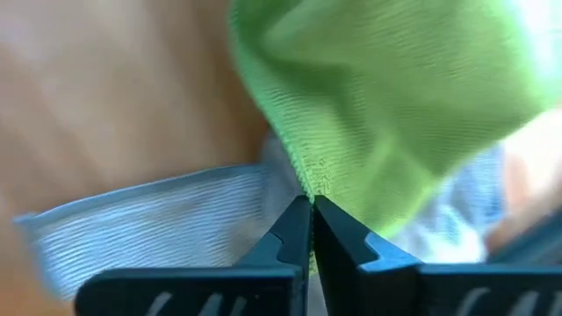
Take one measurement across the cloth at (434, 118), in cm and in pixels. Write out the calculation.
True size ≈ 11.0 cm
Edges: (268, 118), (532, 118)
Apparent size = 532 − 268 = 264 px
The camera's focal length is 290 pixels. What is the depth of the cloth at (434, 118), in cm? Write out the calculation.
Depth = focal length × true size / apparent size = 290 × 11.0 / 264 = 12.1 cm
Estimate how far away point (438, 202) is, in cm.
17.0
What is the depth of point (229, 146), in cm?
13.5
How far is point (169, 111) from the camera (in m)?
0.123
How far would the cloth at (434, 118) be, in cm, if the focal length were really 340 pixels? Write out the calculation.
Depth = focal length × true size / apparent size = 340 × 11.0 / 264 = 14.2 cm
